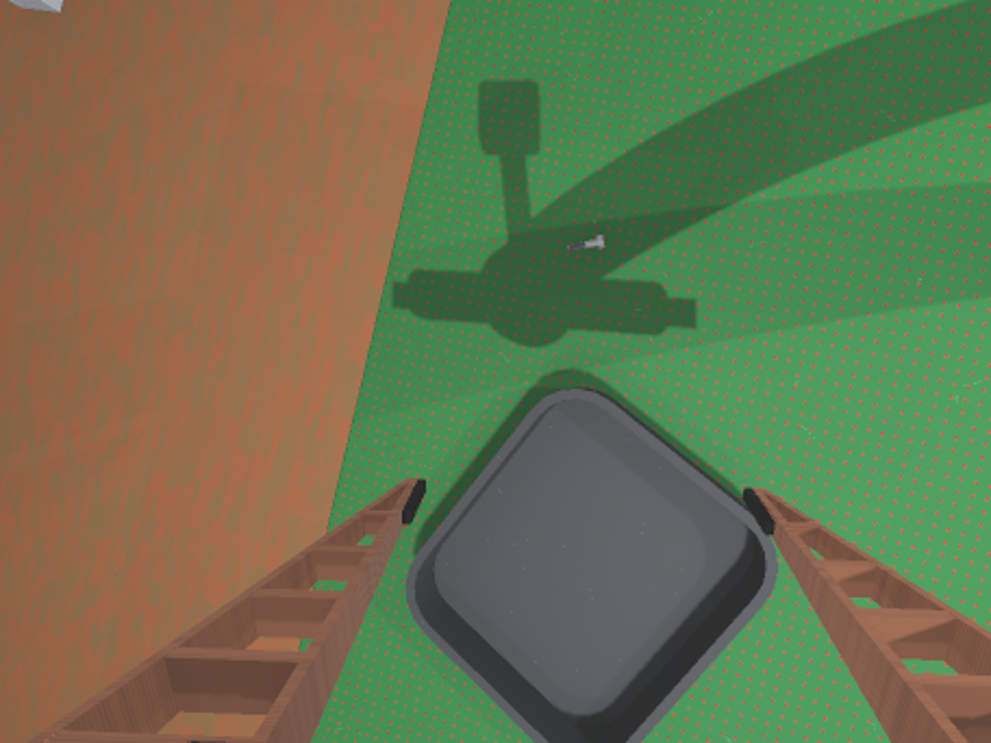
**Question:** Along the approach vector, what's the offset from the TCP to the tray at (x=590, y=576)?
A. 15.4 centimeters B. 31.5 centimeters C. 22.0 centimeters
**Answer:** A. 15.4 centimeters

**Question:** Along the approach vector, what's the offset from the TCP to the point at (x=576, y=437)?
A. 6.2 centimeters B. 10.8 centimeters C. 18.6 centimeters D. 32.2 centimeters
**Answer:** C. 18.6 centimeters

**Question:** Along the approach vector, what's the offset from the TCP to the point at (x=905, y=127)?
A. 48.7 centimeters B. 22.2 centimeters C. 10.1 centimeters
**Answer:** B. 22.2 centimeters

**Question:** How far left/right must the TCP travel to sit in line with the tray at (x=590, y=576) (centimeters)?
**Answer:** 1.6 centimeters right.

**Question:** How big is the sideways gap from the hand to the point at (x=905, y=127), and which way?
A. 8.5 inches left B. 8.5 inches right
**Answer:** B. 8.5 inches right

